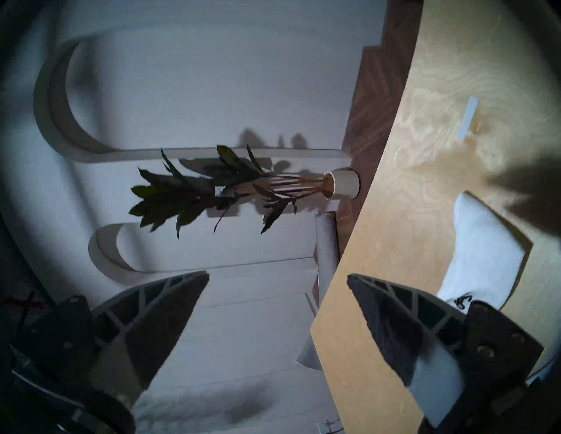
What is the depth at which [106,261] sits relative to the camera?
181.7 cm

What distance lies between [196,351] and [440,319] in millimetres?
2384

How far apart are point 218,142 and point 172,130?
0.323 metres

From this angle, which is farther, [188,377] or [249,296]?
[249,296]

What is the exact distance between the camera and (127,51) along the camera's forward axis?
1036 millimetres

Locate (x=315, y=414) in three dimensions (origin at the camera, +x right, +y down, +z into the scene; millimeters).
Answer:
(325, 1687, 1543)

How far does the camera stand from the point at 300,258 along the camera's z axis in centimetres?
247.3

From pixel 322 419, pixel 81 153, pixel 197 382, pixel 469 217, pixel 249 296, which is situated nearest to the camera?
pixel 469 217

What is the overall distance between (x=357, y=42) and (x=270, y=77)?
0.608 metres

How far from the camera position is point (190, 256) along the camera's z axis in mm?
2083

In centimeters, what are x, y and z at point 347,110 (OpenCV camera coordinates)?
(54.6, -82.1, 157.7)

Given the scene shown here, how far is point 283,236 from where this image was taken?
219.0 cm

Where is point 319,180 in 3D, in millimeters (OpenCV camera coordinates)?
(316, -262, 1567)

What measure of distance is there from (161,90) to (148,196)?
0.695 meters

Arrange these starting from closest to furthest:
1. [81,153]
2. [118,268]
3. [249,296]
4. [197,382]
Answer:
[81,153] → [197,382] → [118,268] → [249,296]

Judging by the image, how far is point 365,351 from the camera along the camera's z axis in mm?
373

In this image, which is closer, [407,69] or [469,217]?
[469,217]

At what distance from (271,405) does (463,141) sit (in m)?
2.207

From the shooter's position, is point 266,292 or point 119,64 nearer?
point 119,64

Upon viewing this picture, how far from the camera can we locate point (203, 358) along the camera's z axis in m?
1.858

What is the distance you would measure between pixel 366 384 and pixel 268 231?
1.765m

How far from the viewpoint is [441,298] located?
211mm

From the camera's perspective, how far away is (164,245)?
193.2cm
